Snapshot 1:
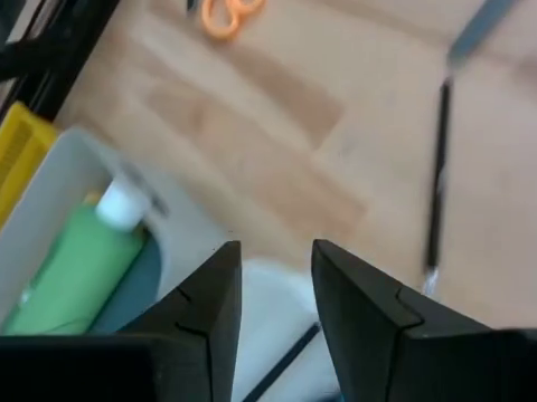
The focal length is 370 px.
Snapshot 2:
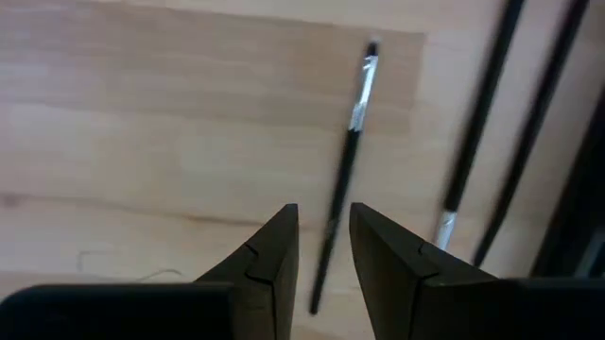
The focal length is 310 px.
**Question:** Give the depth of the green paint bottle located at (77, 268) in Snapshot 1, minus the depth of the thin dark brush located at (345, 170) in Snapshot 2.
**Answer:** 67 millimeters

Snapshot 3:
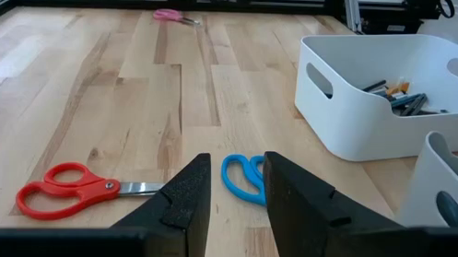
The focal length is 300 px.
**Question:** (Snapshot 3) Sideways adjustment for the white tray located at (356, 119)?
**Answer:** Right by 118 millimeters

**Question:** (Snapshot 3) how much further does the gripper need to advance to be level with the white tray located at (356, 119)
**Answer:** Approx. 150 millimeters

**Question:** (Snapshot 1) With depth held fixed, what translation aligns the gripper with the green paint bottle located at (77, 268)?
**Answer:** Left by 112 millimeters; down by 58 millimeters

